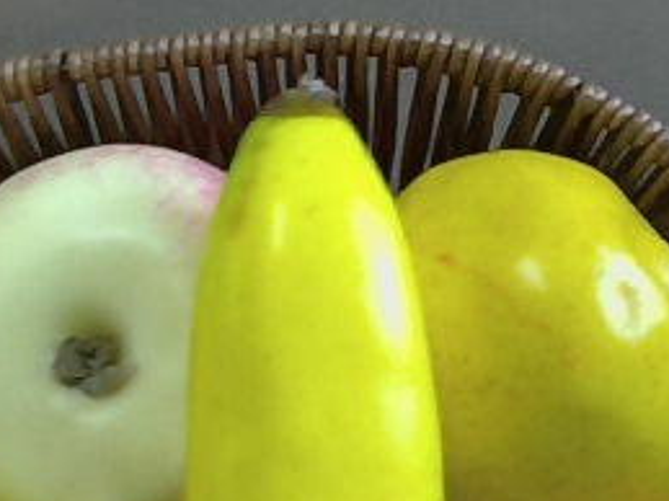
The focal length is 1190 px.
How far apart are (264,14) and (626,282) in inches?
5.04

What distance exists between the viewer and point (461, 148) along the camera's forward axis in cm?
25.9

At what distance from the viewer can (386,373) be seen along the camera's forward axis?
17.8cm

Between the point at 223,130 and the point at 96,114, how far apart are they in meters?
0.027

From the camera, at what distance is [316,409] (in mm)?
175

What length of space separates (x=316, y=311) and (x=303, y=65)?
0.084 meters

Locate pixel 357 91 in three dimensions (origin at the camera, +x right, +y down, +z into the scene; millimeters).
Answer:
(5, -34, 251)

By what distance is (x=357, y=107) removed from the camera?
0.254m

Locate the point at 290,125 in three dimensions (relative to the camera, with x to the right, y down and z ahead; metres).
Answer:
(-0.007, -0.020, 0.191)

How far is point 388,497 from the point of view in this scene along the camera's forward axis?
17.4cm

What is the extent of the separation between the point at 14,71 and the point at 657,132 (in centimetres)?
13.3

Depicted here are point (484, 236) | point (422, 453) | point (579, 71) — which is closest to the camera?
point (422, 453)

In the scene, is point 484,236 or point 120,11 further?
point 120,11

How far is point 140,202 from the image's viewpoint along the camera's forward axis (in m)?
0.215

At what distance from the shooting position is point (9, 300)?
0.212 meters

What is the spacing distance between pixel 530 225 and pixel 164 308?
2.55 inches

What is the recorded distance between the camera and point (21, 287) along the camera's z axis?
212mm

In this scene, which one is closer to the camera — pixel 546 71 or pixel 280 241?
pixel 280 241

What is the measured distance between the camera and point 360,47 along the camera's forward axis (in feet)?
0.798

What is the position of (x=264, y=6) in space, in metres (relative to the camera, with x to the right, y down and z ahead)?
(-0.017, -0.060, 0.292)

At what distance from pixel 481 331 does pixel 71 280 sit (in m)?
0.071

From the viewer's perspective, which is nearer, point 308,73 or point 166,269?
point 166,269

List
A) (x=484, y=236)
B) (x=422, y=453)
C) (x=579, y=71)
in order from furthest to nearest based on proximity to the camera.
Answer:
(x=579, y=71), (x=484, y=236), (x=422, y=453)
